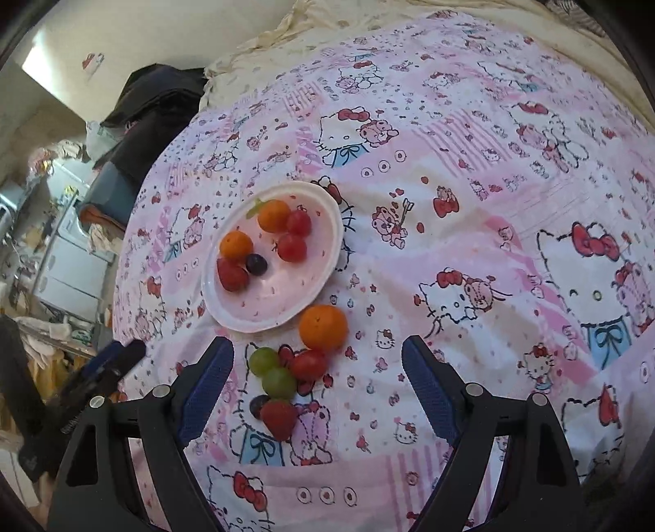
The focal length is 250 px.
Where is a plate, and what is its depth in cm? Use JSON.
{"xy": [276, 296], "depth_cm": 28.6}
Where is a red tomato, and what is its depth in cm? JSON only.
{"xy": [292, 248], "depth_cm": 27.4}
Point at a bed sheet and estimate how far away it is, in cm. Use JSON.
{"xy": [490, 178], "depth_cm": 19.1}
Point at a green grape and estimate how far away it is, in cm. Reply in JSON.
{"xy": [265, 359], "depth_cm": 23.1}
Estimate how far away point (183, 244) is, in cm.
37.5
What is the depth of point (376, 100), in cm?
32.3
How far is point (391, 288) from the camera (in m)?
0.21
